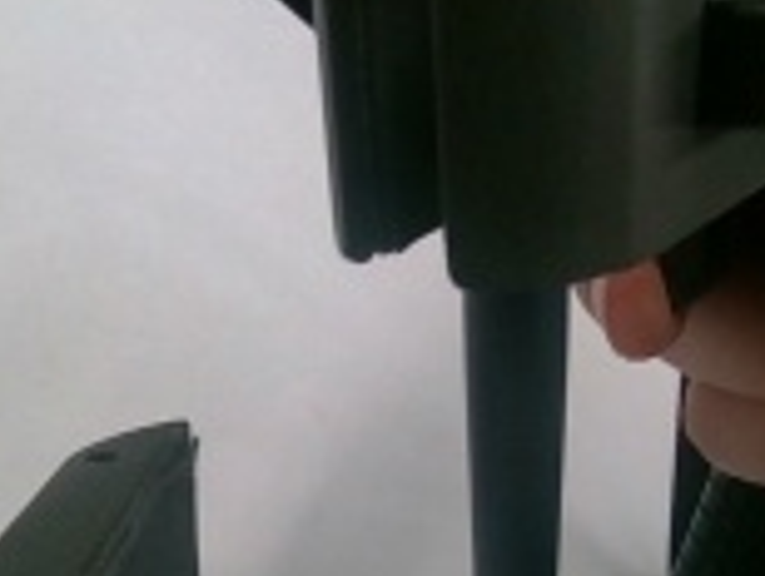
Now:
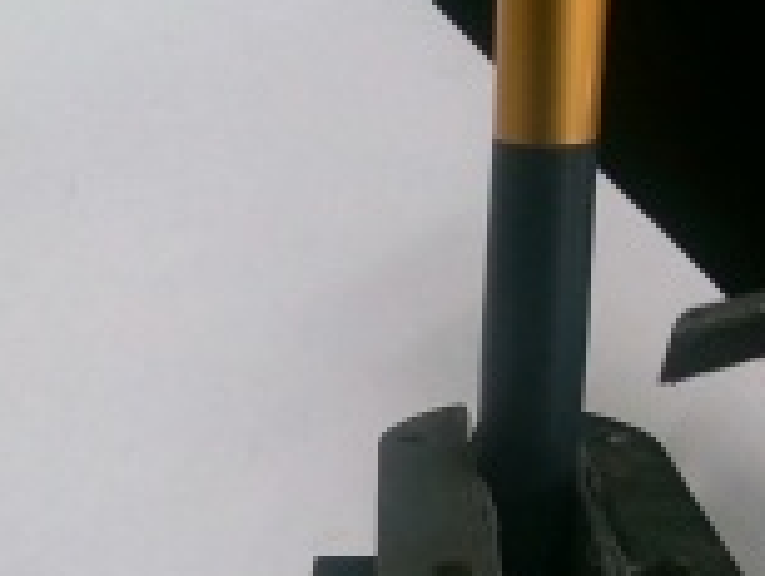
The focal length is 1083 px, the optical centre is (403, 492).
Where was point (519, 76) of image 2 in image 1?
moved
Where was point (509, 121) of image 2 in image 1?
moved
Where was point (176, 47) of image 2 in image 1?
out of view
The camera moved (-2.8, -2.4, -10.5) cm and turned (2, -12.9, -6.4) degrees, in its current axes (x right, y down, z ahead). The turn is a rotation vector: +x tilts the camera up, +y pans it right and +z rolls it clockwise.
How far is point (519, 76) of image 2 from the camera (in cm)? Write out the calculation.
Same point in image 1: it moved, so can't triangulate
Depth ≈ 8.4 cm
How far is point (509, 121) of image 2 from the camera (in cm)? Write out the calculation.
Same point in image 1: it moved, so can't triangulate
Depth ≈ 8.6 cm
